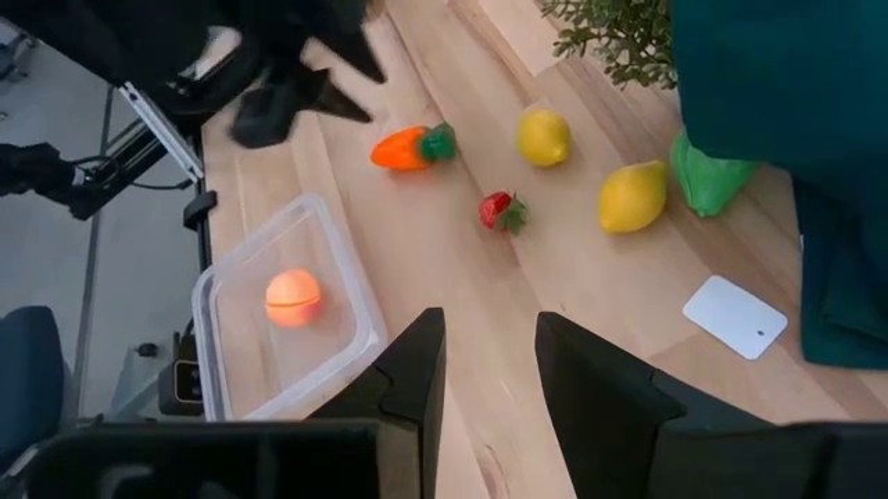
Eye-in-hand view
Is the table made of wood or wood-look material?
Yes, it is.

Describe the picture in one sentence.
Black gripper jaws are over a wooden table with toy fruits and vegetables, a clear plastic container, a white tag and dark teal fabric, while another black gripper is at the upper left.

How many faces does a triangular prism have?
Five faces

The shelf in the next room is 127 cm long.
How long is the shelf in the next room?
127 cm

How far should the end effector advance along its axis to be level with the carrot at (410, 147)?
0.334 m

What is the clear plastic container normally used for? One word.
Storage

